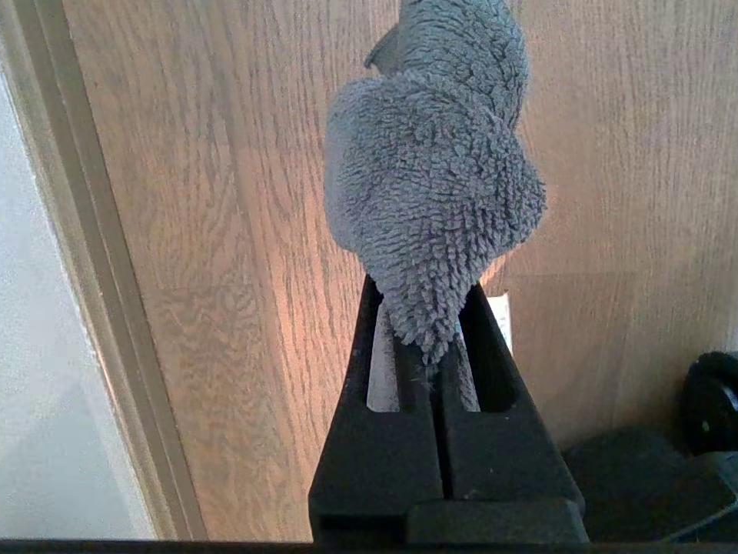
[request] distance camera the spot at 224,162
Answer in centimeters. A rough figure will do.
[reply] Approximately 45 centimeters.
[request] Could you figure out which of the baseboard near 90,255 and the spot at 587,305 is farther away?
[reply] Probably the spot at 587,305.
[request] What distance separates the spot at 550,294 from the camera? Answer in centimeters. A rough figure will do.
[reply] Roughly 50 centimeters.
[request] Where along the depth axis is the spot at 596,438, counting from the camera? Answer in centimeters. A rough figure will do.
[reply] 56 centimeters.
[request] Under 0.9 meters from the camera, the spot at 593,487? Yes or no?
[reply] Yes
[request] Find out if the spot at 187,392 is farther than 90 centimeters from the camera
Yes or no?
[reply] No
